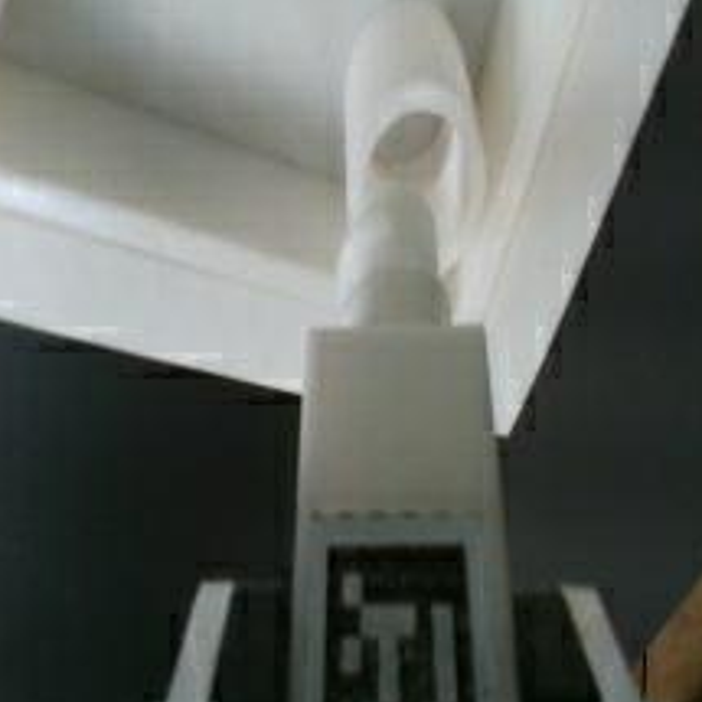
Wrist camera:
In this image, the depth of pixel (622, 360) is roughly 18.6 cm.
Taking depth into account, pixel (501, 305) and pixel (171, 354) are 9.0 cm apart.
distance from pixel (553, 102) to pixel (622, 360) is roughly 9.5 cm
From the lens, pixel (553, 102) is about 11.4 cm away.
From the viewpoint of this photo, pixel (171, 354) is 14.1 cm away.
